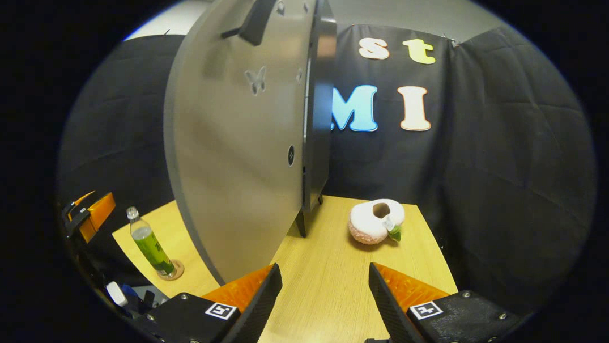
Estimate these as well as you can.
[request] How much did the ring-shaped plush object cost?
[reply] I can't tell its price from the photo.
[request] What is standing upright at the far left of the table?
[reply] A clear bottle with a green label
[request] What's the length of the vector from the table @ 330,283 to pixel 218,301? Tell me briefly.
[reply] They're about 353 millimeters apart.
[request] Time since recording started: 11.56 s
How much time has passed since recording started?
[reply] 11.56 s
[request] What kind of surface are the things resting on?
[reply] They are on a light yellowish wooden-looking table.
